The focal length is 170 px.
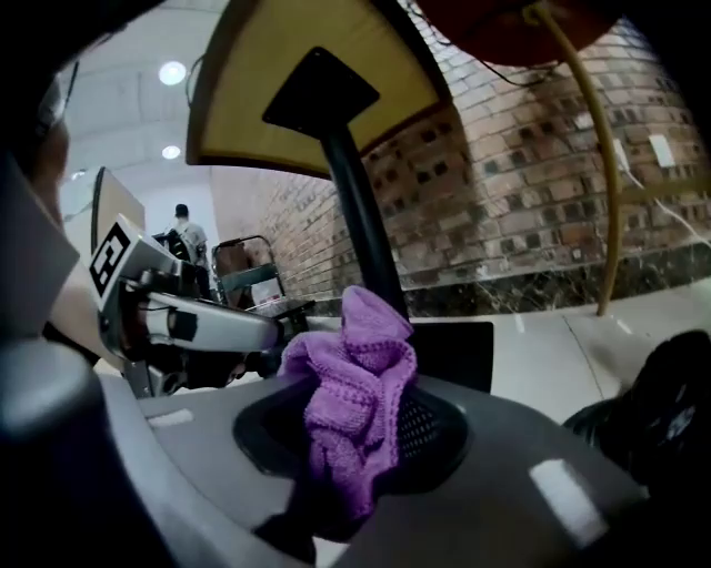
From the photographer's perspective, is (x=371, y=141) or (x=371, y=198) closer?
(x=371, y=198)

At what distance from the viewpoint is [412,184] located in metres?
0.54

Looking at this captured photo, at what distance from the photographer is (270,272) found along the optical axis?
1.46 metres

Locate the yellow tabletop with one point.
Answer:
[250,70]

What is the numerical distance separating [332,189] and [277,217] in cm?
72.4

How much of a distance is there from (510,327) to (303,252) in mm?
1161

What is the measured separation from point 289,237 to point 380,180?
0.86 m

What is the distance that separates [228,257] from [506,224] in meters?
2.25

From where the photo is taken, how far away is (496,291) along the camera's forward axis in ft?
1.44

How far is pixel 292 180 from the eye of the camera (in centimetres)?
100.0

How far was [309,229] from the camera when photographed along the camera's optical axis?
40.03 inches

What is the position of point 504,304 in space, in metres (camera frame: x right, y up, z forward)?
(0.464, -0.060, 0.424)

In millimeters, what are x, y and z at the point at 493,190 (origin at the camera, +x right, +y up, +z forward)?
(408, 286, 377)

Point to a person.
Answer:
[183, 235]

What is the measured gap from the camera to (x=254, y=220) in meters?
1.65

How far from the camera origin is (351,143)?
0.30 m

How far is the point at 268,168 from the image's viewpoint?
19.23 inches

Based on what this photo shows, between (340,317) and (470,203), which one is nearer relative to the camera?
(470,203)

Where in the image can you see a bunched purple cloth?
(359,373)

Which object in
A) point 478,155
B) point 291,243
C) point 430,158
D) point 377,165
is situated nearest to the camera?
point 478,155
